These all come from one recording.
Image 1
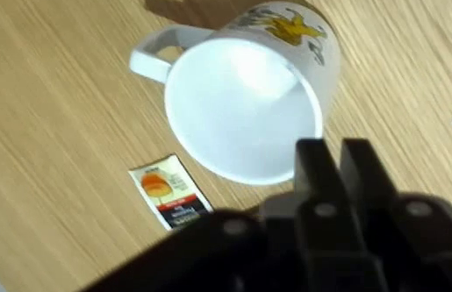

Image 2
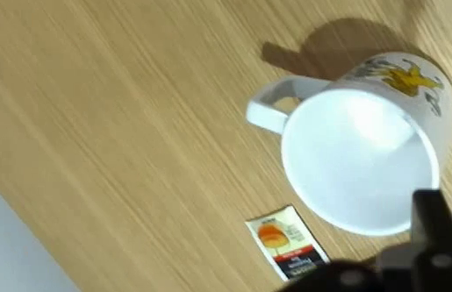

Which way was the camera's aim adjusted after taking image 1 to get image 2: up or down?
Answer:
up
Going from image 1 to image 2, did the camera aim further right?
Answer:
no
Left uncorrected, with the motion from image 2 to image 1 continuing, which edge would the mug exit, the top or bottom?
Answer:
top
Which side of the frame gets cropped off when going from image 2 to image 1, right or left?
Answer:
left
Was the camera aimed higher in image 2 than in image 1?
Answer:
yes
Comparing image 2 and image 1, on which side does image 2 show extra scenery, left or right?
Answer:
left
